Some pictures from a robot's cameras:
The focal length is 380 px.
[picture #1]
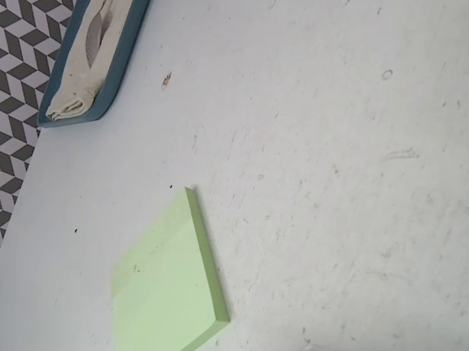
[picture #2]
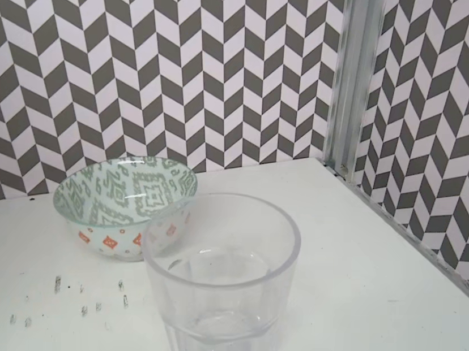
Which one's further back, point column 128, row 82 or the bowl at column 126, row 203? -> point column 128, row 82
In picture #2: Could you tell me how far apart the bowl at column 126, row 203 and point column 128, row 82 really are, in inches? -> approx. 5.8 in
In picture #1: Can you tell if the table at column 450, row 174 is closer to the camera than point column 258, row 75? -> yes
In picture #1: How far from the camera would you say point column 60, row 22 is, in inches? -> approx. 21.9 in
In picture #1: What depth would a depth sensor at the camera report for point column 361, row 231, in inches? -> approx. 5.0 in
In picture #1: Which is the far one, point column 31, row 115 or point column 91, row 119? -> point column 31, row 115
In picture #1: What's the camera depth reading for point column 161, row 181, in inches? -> approx. 8.6 in
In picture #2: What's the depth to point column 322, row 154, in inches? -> approx. 22.8 in
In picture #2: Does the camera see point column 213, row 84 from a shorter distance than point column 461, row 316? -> no
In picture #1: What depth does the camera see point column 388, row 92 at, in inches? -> approx. 5.5 in
